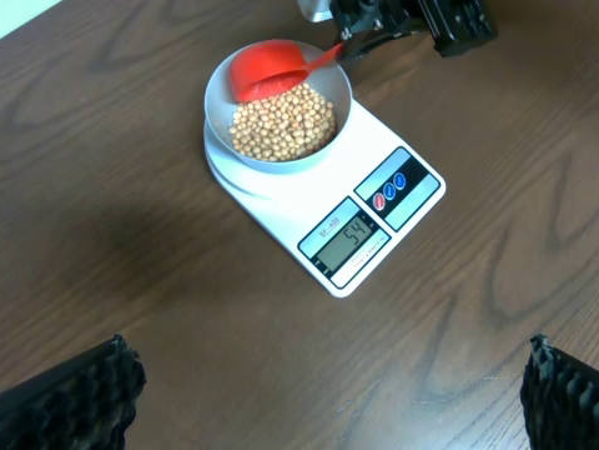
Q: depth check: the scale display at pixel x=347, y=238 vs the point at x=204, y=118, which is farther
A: Of the two, the scale display at pixel x=347, y=238 and the point at x=204, y=118, the farther is the point at x=204, y=118.
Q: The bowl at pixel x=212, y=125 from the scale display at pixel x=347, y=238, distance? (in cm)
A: The vector from the bowl at pixel x=212, y=125 to the scale display at pixel x=347, y=238 has a length of 14.6 cm.
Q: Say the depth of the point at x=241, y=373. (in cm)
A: The camera sees the point at x=241, y=373 at a depth of 34.4 cm.
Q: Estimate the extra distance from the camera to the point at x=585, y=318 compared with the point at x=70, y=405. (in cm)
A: The extra depth of the point at x=585, y=318 over the point at x=70, y=405 is 26.7 cm.
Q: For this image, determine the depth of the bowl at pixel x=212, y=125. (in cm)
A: The camera is separated from the bowl at pixel x=212, y=125 by 32.7 cm.
